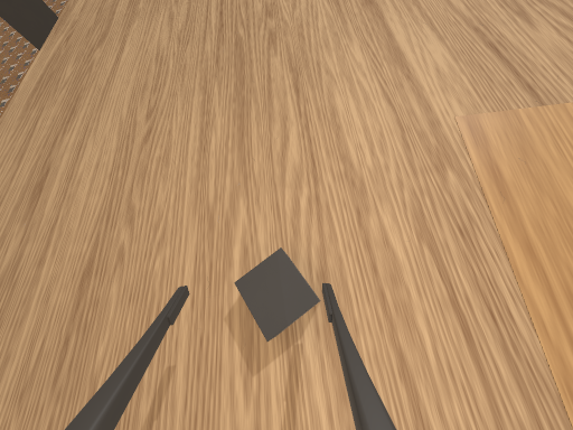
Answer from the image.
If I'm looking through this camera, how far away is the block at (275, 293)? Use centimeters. Approx. 15.0 cm.
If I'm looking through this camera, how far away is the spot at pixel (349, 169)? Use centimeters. Approx. 20.5 cm.
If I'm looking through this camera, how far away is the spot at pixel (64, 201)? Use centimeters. Approx. 26.0 cm.
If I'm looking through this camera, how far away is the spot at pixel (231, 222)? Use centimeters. Approx. 20.7 cm.
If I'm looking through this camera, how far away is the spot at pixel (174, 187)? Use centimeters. Approx. 23.7 cm.
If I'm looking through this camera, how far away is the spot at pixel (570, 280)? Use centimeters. Approx. 14.3 cm.
